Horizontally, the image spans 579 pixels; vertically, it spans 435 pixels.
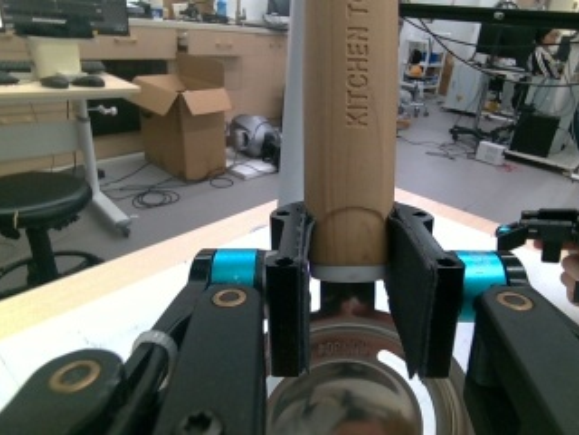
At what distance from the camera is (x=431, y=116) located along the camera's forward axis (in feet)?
16.07

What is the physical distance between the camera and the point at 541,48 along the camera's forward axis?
3506mm

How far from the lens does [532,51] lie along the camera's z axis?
348.2 centimetres

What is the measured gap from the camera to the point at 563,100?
3339 millimetres

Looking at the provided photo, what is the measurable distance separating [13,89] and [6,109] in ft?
1.73

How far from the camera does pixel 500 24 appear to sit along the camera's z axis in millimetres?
1082

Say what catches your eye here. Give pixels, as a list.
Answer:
- handle (351,127)

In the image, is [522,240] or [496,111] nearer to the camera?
[522,240]

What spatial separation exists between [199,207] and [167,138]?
568mm

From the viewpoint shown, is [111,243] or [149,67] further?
[149,67]

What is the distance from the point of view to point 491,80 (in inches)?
175.37

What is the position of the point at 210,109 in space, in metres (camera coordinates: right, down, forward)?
(-0.441, -0.608, 2.232)

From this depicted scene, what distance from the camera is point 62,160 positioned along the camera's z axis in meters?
2.04

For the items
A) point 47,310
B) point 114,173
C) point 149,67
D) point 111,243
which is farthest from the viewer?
point 149,67

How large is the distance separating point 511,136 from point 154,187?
10.641 ft

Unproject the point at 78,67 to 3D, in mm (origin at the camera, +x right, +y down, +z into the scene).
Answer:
(-812, -577, 1542)

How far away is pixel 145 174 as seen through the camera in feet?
8.03

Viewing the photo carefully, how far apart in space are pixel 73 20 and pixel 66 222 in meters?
0.95
